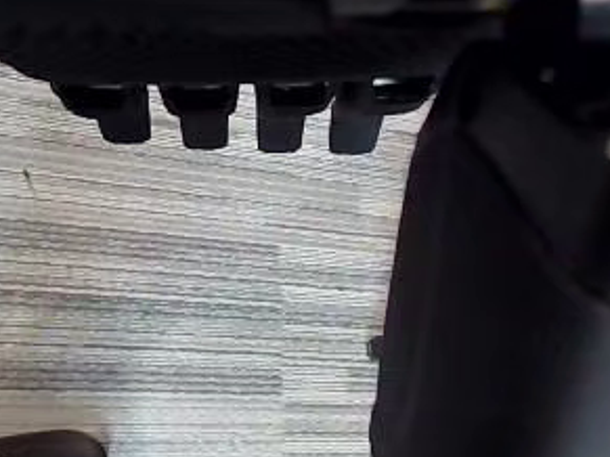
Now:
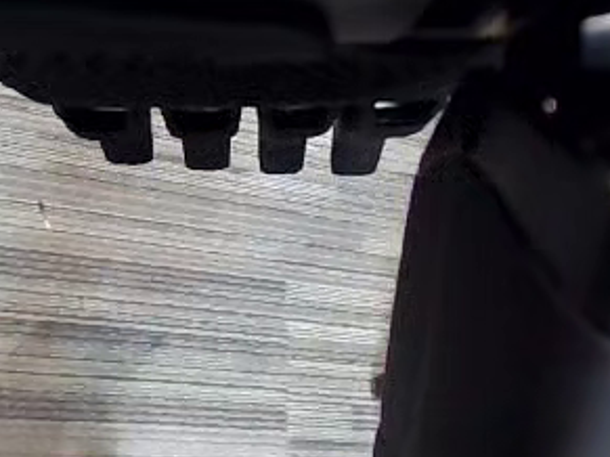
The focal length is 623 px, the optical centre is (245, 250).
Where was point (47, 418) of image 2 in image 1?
[40, 388]
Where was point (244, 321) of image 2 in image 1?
[236, 287]
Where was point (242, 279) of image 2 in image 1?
[233, 244]
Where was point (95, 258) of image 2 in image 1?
[83, 227]
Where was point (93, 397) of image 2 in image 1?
[85, 366]
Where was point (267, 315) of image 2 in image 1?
[260, 280]
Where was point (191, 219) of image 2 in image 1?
[180, 184]
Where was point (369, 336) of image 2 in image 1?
[366, 298]
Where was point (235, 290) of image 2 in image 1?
[227, 255]
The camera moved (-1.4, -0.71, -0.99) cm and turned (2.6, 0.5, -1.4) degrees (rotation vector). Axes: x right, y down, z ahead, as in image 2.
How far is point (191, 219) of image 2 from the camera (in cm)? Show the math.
In image 1: (180, 184)
Lens distortion: small
With the camera's turn undone = (180, 184) rotated by (-2.6, -0.5, 1.4) degrees = (176, 211)
Shift in x = 176 - 191 = -15 px
Pixels from centre = 176 - 245 = -69 px
Depth = (focal length * move right - pixels from centre * move ahead) / shift = (623 * (-1.4) - (-69) * (-0.99)) / (-15) = (-872.2 - 68.31) / (-15) = -940.51 / (-15) = 62.7 cm
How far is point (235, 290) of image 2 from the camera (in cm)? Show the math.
In image 1: (227, 255)
Lens distortion: small
With the camera's turn undone = (227, 255) rotated by (-2.6, -0.5, 1.4) degrees = (221, 283)
Shift in x = 221 - 235 = -14 px
Pixels from centre = 221 - 245 = -24 px
Depth = (focal length * move right - pixels from centre * move ahead) / shift = (623 * (-1.4) - (-24) * (-0.99)) / (-14) = (-872.2 - 23.76) / (-14) = -895.96 / (-14) = 64.0 cm
